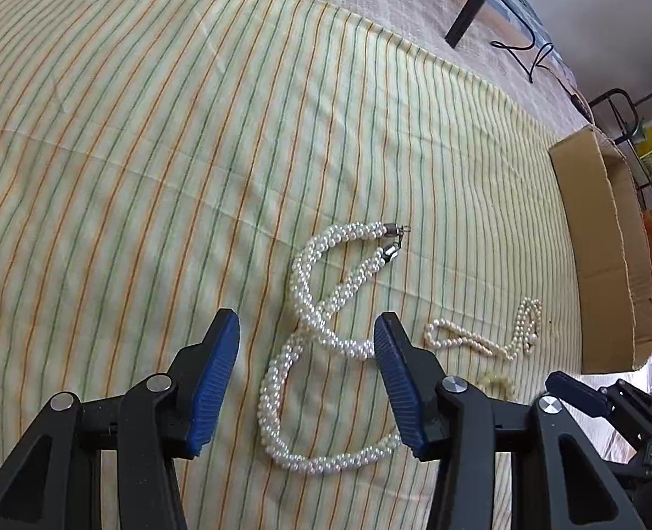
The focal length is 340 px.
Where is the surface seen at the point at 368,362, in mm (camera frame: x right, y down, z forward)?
(21, 48, 161)

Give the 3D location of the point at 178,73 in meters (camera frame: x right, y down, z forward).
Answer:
(-0.075, -0.097, 0.141)

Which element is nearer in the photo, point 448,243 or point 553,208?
point 448,243

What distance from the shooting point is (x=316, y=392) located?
14.7cm

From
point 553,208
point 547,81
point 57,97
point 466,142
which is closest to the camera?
point 57,97

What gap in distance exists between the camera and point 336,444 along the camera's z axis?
0.147m

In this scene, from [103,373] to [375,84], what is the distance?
0.728 ft

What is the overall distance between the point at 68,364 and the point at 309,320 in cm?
10.3

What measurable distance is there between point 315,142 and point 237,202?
0.055 metres

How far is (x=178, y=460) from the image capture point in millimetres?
114

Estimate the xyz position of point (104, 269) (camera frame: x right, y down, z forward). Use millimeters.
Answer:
(-88, 4, 114)

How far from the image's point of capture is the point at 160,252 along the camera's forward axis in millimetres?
126

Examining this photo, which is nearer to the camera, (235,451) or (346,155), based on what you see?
(235,451)

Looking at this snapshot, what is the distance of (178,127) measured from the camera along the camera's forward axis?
0.137m

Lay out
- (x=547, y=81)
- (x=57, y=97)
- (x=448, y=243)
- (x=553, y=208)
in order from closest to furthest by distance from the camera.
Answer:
(x=57, y=97)
(x=448, y=243)
(x=553, y=208)
(x=547, y=81)

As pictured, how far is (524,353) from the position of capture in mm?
217

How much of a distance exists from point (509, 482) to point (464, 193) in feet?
0.740

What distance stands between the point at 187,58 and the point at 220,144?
2.31 inches

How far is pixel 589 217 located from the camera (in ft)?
0.861

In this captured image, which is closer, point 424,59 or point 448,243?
point 448,243

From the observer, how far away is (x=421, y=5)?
0.904ft

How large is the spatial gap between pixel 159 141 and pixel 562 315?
13.06 inches

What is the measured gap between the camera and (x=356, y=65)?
0.645 ft
